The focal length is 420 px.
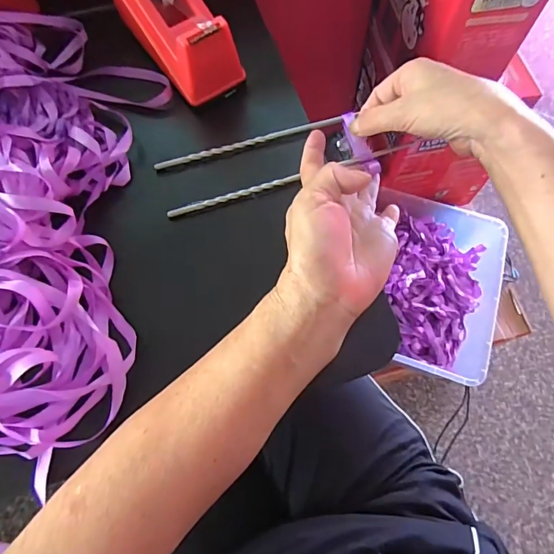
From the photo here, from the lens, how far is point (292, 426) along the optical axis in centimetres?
43.6

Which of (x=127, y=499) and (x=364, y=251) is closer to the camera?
(x=127, y=499)

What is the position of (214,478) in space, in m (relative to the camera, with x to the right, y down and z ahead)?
(-0.036, 0.117, 0.250)

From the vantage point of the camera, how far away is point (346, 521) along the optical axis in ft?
1.37

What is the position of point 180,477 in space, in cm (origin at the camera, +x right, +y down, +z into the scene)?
(-5.2, 10.9, 23.5)

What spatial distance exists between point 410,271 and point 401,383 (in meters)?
0.43

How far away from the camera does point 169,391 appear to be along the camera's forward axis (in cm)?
25.6

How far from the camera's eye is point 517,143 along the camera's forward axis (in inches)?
10.36

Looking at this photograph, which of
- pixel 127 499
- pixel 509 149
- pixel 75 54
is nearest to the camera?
pixel 127 499

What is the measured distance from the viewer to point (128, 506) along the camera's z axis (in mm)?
228

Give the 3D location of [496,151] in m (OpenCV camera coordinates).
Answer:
(0.150, -0.086, 0.276)

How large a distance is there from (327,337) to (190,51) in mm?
256

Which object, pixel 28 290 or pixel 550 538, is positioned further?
pixel 550 538

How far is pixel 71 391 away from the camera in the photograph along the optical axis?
0.956 feet

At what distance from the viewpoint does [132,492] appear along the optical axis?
229 millimetres

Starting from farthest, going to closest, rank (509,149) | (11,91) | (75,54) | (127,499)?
(75,54) > (11,91) > (509,149) > (127,499)

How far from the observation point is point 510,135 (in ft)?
0.87

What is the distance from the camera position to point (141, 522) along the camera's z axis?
0.23 metres

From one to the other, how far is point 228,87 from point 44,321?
10.02 inches

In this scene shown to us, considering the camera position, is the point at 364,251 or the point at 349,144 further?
the point at 349,144

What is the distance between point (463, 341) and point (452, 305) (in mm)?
65

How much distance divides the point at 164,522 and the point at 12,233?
220mm
